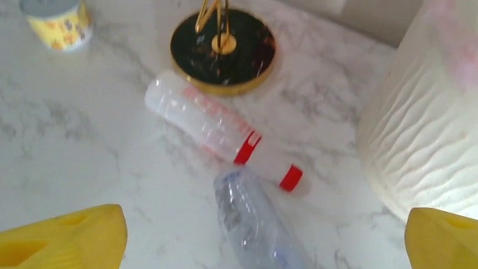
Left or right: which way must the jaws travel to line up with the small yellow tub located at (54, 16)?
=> left
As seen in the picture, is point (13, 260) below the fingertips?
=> yes
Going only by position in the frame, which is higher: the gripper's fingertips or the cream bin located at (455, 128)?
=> the cream bin located at (455, 128)
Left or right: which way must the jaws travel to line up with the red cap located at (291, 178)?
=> right
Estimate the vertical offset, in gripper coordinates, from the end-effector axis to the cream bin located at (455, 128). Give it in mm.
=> down 48 millimeters
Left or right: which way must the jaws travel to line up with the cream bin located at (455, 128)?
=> right
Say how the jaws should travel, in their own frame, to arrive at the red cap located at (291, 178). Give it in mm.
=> right 27 millimeters, then down 164 millimeters, then forward 227 millimeters
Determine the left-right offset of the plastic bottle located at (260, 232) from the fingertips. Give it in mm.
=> left 6 millimeters
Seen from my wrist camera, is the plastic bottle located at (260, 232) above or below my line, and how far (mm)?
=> down 178 millimeters
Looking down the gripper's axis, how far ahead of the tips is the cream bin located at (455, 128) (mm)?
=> approx. 139 millimeters
